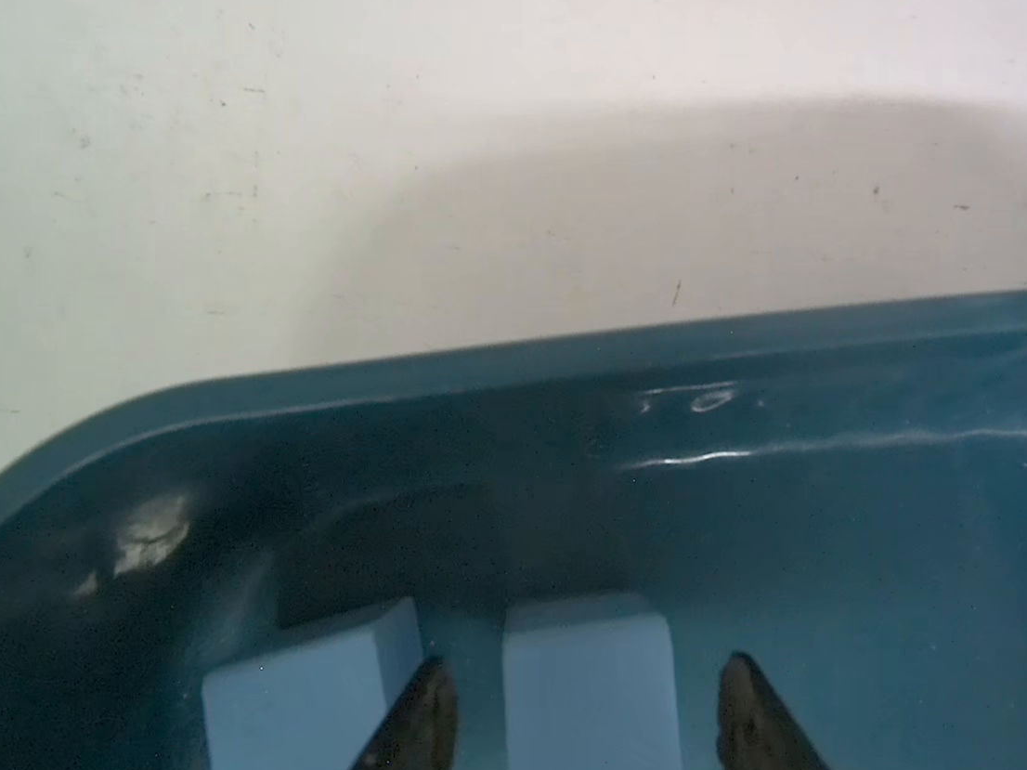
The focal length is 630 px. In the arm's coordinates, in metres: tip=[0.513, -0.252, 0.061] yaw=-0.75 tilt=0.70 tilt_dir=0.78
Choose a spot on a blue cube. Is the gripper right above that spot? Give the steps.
Blue cube: pixel (593, 733)
Spot straight below the gripper: (587, 662)
Error right in the picture ≈ 0.002 m
Error up in the picture ≈ -0.011 m
Picture right, in the arm's axes = (cos(yaw), sin(yaw)) = (cos(-0.75), sin(-0.75)) = (0.732, -0.682)
Picture up, in the arm's axes = (-sin(yaw), cos(yaw)) = (0.682, 0.732)
Move = error right × picture right + error up × picture up = 0.002 × (0.732, -0.682) + (-0.011) × (0.682, 0.732) = (-0.006, -0.009) m
New position = tip + move = (0.513, -0.252) + (-0.006, -0.009) = (0.507, -0.261) m
Distance to move = √((-0.006)² + (-0.009)²) = 0.011 m
Lined up (within 0.02 m)? 0.011 < 0.02, so yes
